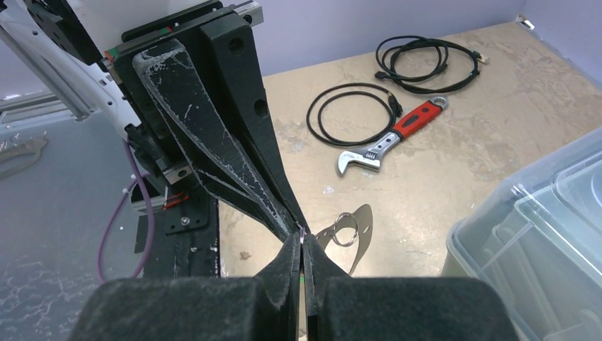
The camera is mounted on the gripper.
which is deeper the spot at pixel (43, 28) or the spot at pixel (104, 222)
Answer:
The spot at pixel (104, 222).
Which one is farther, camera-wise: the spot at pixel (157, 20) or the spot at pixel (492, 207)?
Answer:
The spot at pixel (492, 207).
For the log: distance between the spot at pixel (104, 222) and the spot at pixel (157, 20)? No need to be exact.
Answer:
0.48 metres.
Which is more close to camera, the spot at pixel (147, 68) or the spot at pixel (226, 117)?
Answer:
The spot at pixel (147, 68).
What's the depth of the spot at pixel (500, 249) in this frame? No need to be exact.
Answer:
0.25 metres.
